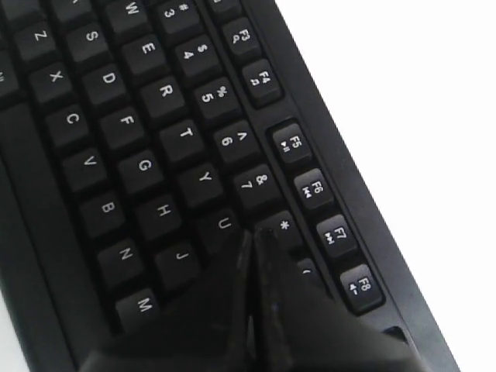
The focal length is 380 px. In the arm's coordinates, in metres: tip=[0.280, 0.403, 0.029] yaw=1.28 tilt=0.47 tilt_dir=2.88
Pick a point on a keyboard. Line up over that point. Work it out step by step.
Keyboard: pixel (167, 125)
Where the gripper would land: (251, 268)
Error right in the picture ≈ -0.033 m
Error up in the picture ≈ 0.053 m
Picture right, in the arm's axes = (cos(yaw), sin(yaw)) = (cos(1.28), sin(1.28)) = (0.287, 0.958)
Picture up, in the arm's axes = (-sin(yaw), cos(yaw)) = (-0.958, 0.287)
Move = error right × picture right + error up × picture up = -0.033 × (0.287, 0.958) + 0.053 × (-0.958, 0.287) = (-0.060, -0.016) m
New position = tip + move = (0.280, 0.403) + (-0.060, -0.016) = (0.220, 0.387) m
Distance to move = √((-0.060)² + (-0.016)²) = 0.062 m
Already lined up (within 0.02 m)? 0.062 ≥ 0.02, so no
